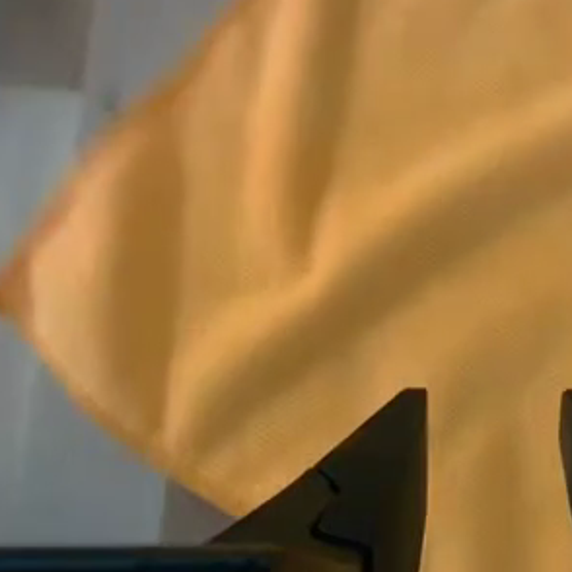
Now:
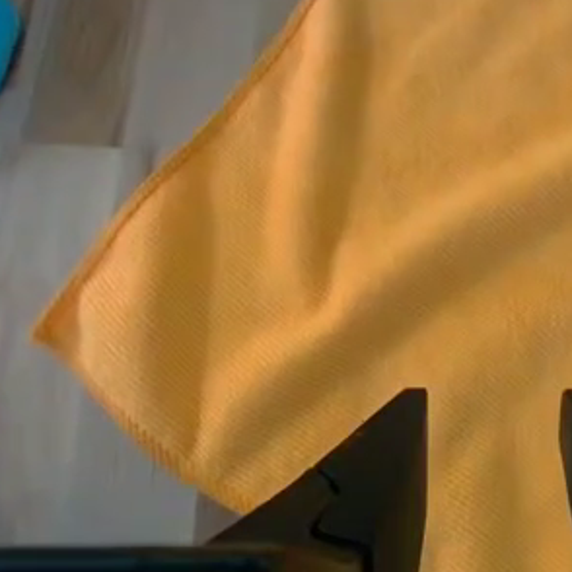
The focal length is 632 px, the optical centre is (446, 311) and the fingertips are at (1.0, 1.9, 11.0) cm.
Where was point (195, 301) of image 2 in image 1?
[163, 268]
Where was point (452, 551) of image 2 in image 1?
[446, 545]
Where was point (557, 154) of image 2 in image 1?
[568, 107]
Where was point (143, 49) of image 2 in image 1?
out of view
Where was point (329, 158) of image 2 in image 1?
[314, 108]
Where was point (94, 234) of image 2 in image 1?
[50, 190]
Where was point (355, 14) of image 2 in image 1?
out of view
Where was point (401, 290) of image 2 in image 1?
[392, 260]
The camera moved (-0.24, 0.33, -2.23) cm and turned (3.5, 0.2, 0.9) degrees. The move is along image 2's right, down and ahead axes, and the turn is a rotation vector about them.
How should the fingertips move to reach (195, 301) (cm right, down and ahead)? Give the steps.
Same point in image 1: (163, 268)
Lens distortion: small
Corrected for the turn = (163, 268) rotated by (-3.5, -0.2, -0.9) degrees = (161, 311)
Disparity in x = 161 - 195 = -34 px
Pixels from centre = 161 - 446 = -285 px
Depth = (focal length · move right - pixels from centre · move ahead) / disparity = (632 · (-0.24) - (-285) · (-2.23)) / (-34) = (-151.68 - 635.55) / (-34) = -787.23 / (-34) = 23.2 cm
Right of the camera = (x - centre x) · depth / focal length = (195 - 446) · 23.2 / 632 = -9.2 cm
Down from the camera = (y - centre y) · depth / focal length = (301 - 311) · 23.2 / 632 = -0.4 cm
Offset = (right, down, depth) - fingertips = (-9.2, -0.4, 23.2) - (1.0, 1.9, 11.0) = (-10.2, -2.3, 12.2) cm
If I closed now, would that point be between the fingertips? no
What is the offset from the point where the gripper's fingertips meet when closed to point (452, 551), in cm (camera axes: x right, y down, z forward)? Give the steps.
Same point in image 1: (446, 545)
Lens distortion: small
Corrected for the turn = (446, 545) rotated by (-3.5, -0.2, -0.9) degrees = (448, 590)
Disparity in y = 590 - 551 = 39 px
Pixels from centre = 590 - 311 = 279 px
Depth = (focal length · move down - pixels from centre · move ahead) / disparity = (632 · 0.33 - 279 · (-2.23)) / 39 = (208.56 - (-622.17)) / 39 = 830.73 / 39 = 21.3 cm
Right of the camera = (x - centre x) · depth / focal length = (452 - 446) · 21.3 / 632 = 0.2 cm
Down from the camera = (y - centre y) · depth / focal length = (551 - 311) · 21.3 / 632 = 8.1 cm
Offset = (right, down, depth) - fingertips = (0.2, 8.1, 21.3) - (1.0, 1.9, 11.0) = (-0.8, 6.2, 10.3) cm
If I closed now, would that point be between the fingertips? no
